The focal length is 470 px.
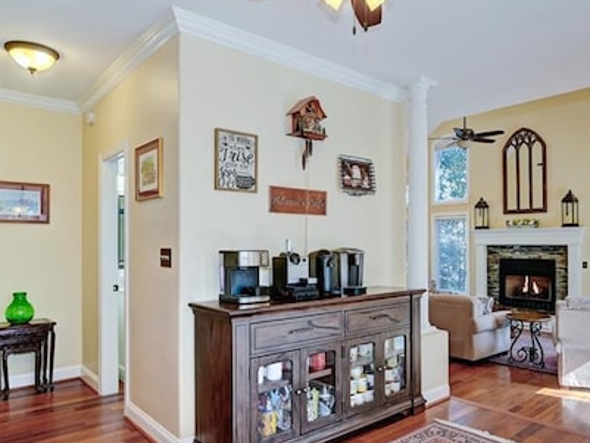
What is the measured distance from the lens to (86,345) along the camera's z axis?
480 cm

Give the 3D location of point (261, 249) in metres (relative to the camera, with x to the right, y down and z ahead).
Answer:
(-0.22, 0.19, 3.28)

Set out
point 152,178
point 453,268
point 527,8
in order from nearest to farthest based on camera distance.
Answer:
point 527,8 → point 152,178 → point 453,268

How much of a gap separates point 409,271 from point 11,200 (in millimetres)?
3674

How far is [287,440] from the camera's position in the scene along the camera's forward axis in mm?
2835

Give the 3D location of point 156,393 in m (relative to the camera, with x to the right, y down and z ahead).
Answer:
(-0.92, 1.16, 3.29)

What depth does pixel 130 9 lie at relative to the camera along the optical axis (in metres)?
2.96

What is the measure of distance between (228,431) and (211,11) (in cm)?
246

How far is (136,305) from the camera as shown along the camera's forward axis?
143 inches

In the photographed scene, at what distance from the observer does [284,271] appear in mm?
3184

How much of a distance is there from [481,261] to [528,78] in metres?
4.60

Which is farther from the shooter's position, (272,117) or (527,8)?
(272,117)

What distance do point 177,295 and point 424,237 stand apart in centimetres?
213

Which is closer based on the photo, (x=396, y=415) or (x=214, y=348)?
(x=214, y=348)

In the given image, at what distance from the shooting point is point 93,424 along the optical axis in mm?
3636

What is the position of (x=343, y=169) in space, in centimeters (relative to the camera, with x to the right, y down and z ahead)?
(40, -42, 379)

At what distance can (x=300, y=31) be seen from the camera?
124 inches

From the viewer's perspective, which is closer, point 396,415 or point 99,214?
point 396,415

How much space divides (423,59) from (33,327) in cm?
399

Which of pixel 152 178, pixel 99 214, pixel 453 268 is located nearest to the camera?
pixel 152 178

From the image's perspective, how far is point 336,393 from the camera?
10.1 ft

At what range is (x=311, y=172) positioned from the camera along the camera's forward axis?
11.8 ft

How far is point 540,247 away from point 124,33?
653 centimetres
